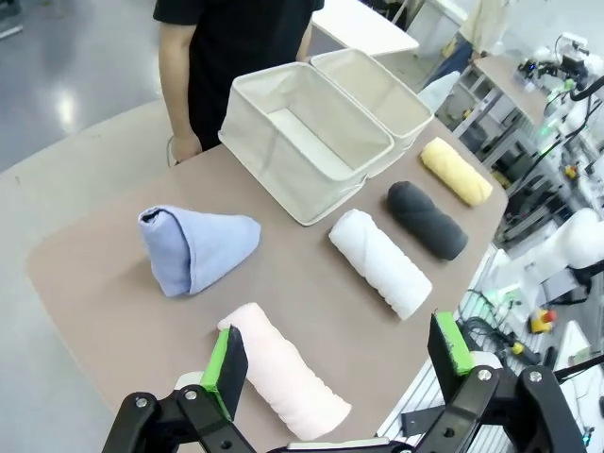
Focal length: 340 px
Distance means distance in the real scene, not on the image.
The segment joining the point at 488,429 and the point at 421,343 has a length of 44.7 cm.
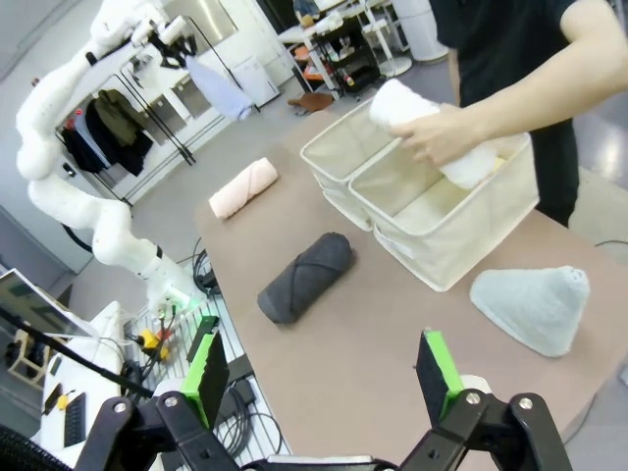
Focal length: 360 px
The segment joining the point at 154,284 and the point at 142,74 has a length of 362.7 cm.
